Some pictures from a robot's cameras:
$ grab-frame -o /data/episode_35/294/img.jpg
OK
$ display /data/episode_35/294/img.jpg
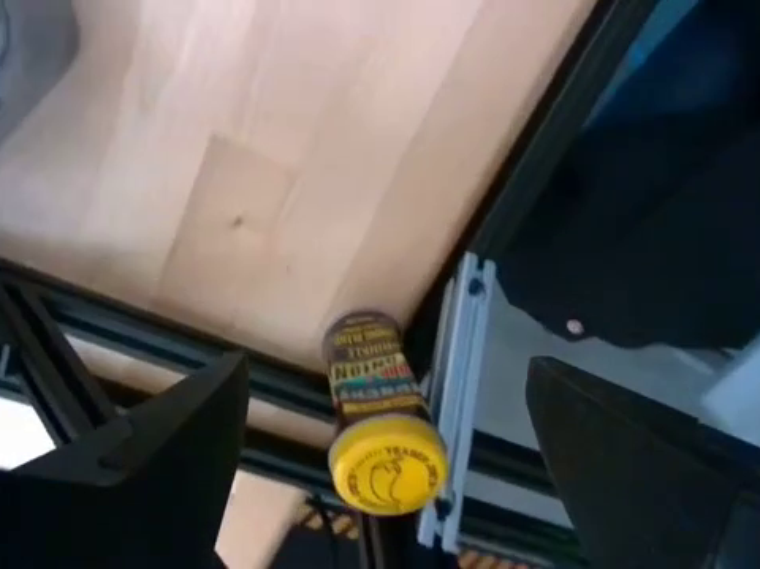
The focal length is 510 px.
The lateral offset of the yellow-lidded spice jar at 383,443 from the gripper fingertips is 1.1cm right.
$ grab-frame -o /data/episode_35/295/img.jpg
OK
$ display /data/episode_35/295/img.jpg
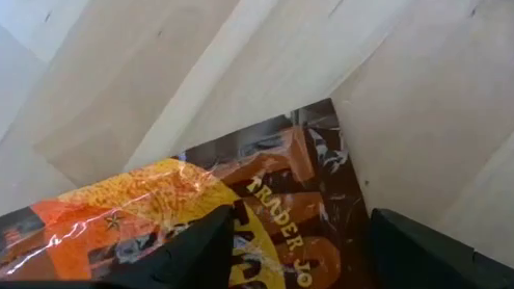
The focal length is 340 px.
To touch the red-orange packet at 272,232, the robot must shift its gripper 0.8cm left, 0.1cm down and 0.5cm back.
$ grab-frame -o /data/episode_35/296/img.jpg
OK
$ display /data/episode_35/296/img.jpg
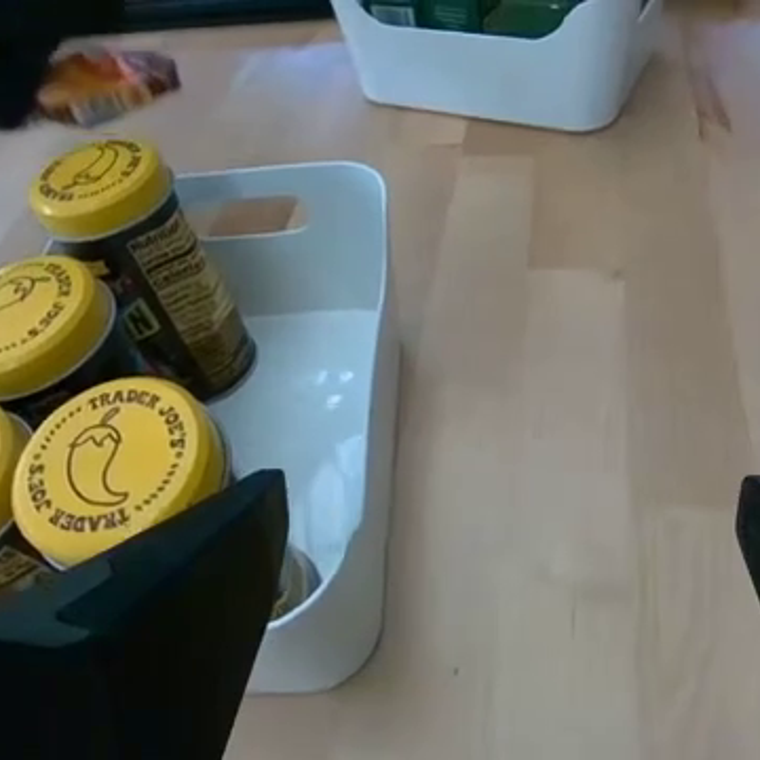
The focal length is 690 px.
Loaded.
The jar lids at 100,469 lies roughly 10.1cm from the fingertips.
